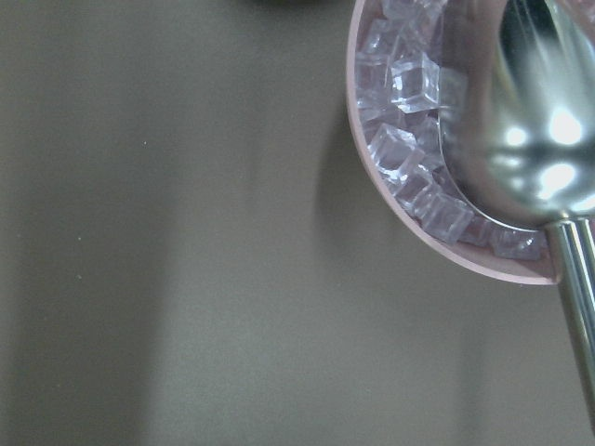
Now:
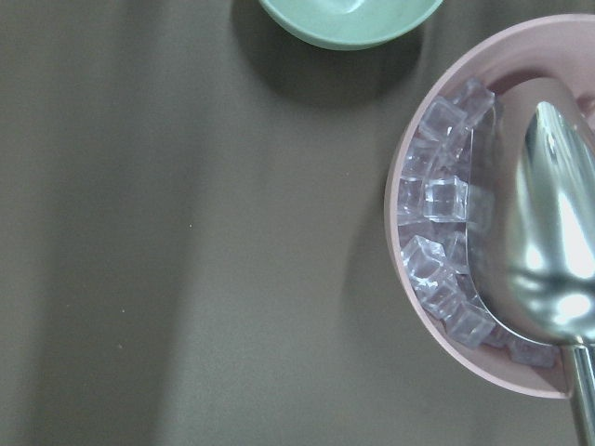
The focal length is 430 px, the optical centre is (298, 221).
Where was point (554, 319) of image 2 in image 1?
[538, 195]
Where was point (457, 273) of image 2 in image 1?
[432, 168]
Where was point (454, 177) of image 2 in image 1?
[421, 58]
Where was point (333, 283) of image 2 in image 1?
[304, 201]
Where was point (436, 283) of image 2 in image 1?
[408, 175]
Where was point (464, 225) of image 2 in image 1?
[436, 111]
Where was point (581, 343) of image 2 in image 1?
[567, 218]
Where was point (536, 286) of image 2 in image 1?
[518, 162]
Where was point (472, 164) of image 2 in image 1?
[443, 46]
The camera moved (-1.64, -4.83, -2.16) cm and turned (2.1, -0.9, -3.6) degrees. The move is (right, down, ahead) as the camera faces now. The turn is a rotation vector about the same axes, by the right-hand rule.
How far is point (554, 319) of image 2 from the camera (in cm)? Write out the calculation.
Same point in image 1: (538, 195)
Lens distortion: small
Without the rotation = (538, 195) rotated by (-2.1, 0.9, 3.6) degrees = (547, 226)
Parallax in y = 226 - 319 = -93 px
Pixels from centre = 226 - 221 = 5 px
Depth = (focal length · move down - pixels from centre · move ahead) / parallax = (430 · (-4.83) - 5 · (-2.16)) / (-93) = (-2076.9 - (-10.8)) / (-93) = -2066.1 / (-93) = 22.2 cm
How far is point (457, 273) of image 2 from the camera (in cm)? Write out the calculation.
Same point in image 1: (432, 168)
Lens distortion: small
Without the rotation = (432, 168) rotated by (-2.1, 0.9, 3.6) degrees = (442, 192)
Parallax in y = 192 - 273 = -81 px
Pixels from centre = 192 - 221 = -29 px
Depth = (focal length · move down - pixels from centre · move ahead) / parallax = (430 · (-4.83) - (-29) · (-2.16)) / (-81) = (-2076.9 - 62.64) / (-81) = -2139.54 / (-81) = 26.4 cm
